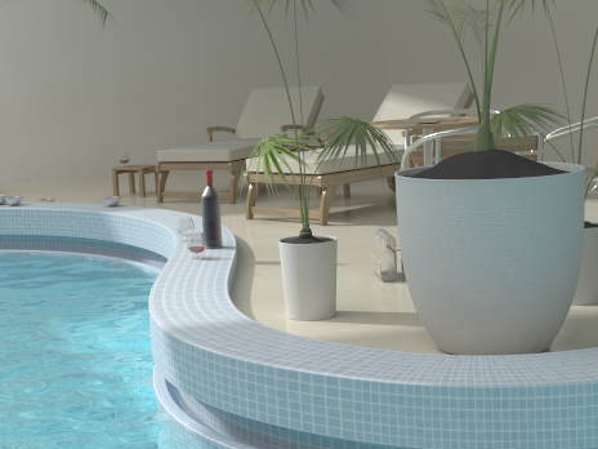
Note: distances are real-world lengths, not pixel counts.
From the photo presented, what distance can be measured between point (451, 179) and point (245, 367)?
0.93m

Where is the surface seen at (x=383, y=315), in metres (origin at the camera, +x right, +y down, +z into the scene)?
(0.35, 0.38, 4.83)

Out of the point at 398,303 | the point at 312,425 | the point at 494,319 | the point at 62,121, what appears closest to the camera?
the point at 312,425

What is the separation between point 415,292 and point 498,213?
455mm

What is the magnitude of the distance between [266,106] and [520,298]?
265 inches

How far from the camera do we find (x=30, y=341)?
5712mm

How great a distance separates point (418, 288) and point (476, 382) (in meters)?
0.65

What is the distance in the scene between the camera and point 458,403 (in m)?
3.49

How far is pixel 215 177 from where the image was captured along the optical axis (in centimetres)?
1133

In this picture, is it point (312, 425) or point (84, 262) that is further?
point (84, 262)

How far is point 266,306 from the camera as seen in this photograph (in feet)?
16.7

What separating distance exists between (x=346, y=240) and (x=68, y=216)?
2.53 meters

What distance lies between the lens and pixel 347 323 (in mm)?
4713

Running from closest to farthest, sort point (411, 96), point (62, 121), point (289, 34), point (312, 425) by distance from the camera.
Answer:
point (312, 425), point (411, 96), point (62, 121), point (289, 34)

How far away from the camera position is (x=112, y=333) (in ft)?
19.1

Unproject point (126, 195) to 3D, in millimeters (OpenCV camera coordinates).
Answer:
(-1521, -256, 10015)

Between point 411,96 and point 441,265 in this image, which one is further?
point 411,96

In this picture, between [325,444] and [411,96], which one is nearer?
[325,444]

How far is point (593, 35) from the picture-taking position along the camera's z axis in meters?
10.1

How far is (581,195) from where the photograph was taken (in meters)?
4.03

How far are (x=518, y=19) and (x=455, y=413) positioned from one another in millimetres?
8098

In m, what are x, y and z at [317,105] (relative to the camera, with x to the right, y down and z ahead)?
(0.16, -1.07, 10.33)

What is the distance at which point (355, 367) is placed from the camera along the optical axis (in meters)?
3.72
